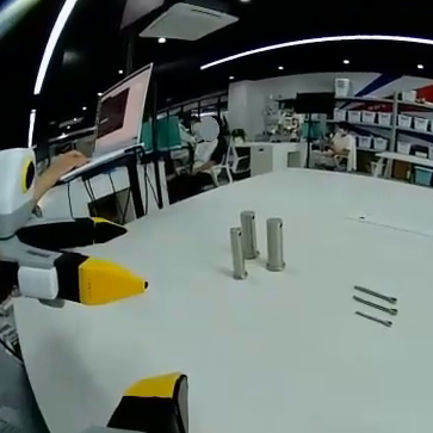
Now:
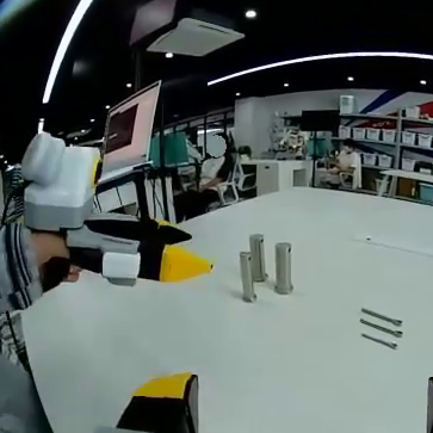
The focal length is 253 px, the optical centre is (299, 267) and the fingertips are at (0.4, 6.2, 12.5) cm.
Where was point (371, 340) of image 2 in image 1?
[365, 317]
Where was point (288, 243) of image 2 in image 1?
[279, 219]
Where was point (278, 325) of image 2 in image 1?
[269, 302]
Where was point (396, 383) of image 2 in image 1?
[391, 364]
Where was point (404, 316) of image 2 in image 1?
[399, 295]
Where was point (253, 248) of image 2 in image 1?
[244, 225]
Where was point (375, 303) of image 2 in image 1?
[368, 281]
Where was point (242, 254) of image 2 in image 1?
[233, 230]
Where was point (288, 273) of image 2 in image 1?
[279, 250]
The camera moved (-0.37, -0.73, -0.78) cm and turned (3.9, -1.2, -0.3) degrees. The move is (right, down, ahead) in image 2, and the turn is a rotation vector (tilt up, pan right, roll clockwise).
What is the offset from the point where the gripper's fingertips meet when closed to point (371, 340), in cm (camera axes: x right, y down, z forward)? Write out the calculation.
Same point in image 1: (365, 317)
Lens distortion: small
Without the rotation = (365, 317) rotated by (-3.9, 1.2, 0.3) degrees = (371, 336)
Parallax in y = 336 - 340 = -4 px, too small to triangulate
Estimated depth: about 24.9 cm
Right of the camera: about 7.5 cm
Down from the camera: about 7.6 cm
Offset = (right, down, depth) - fingertips = (7.5, 7.6, 24.9) - (0.4, 6.2, 12.5) = (7.1, 1.4, 12.4) cm
Between the fingers? no
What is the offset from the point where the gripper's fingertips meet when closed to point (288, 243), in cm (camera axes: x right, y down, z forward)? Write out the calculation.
Same point in image 1: (279, 219)
Lens distortion: small
Without the rotation = (279, 219) rotated by (-3.9, 1.2, 0.3) degrees = (285, 237)
Parallax in y = 237 - 243 = -6 px, too small to triangulate
Estimated depth: about 31.2 cm
Right of the camera = (x - centre x) * depth / focal length = (288 - 299) * 31.2 / 253 = -1.4 cm
Down from the camera = (y - centre y) * depth / focal length = (243 - 267) * 31.2 / 253 = -3.0 cm
Offset = (right, down, depth) - fingertips = (-1.4, -3.0, 31.2) - (0.4, 6.2, 12.5) = (-1.8, -9.2, 18.7) cm
Between the fingers? no
